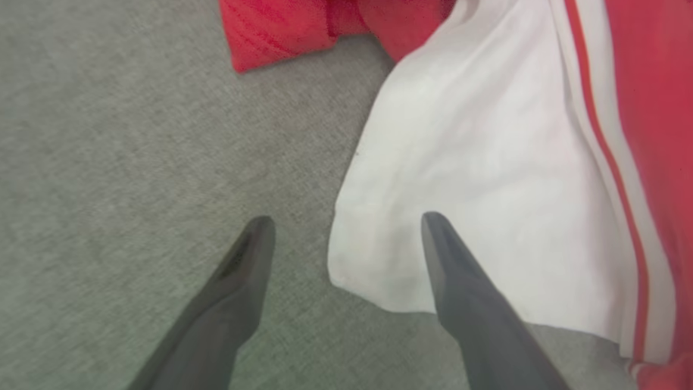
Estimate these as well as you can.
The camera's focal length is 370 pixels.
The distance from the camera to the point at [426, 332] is 12.6 cm.
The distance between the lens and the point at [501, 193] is 13.3 cm.
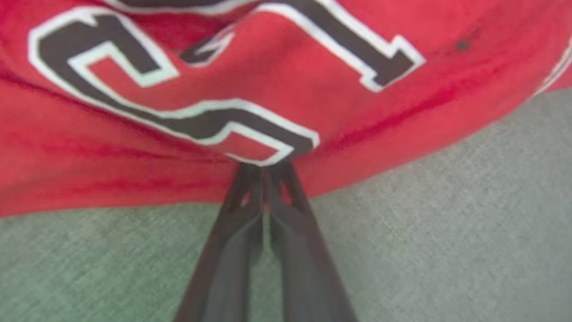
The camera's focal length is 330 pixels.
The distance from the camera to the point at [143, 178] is 9.4 cm.
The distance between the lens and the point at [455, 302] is 12.3 cm.
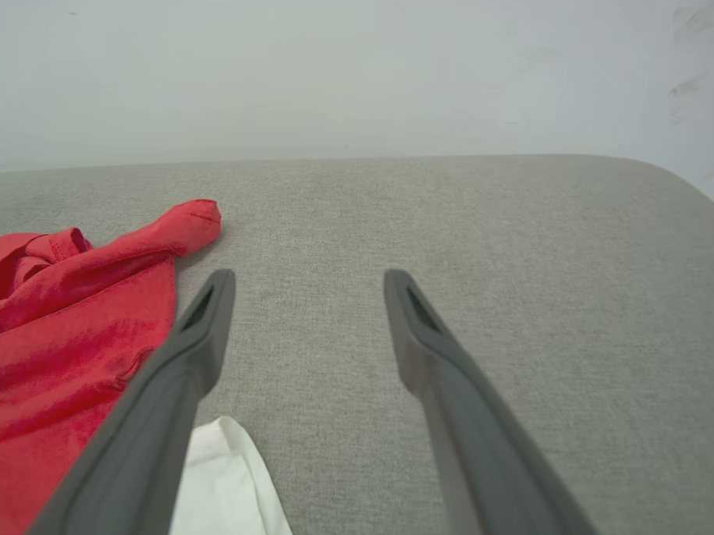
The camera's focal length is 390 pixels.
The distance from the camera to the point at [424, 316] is 9.6 cm.
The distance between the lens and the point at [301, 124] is 57.3 cm.
